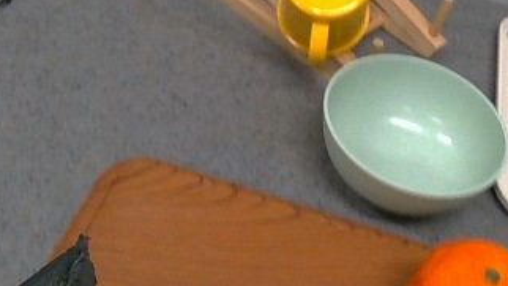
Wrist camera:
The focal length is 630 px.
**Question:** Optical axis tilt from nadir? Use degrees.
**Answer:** 44 degrees.

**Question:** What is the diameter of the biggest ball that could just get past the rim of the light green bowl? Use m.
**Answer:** 0.132 m.

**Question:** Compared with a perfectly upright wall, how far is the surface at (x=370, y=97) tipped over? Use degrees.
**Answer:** 34 degrees.

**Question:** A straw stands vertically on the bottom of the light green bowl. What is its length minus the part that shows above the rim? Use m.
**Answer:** 0.050 m.

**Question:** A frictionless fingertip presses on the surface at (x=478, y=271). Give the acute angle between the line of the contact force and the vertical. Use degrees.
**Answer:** 14 degrees.

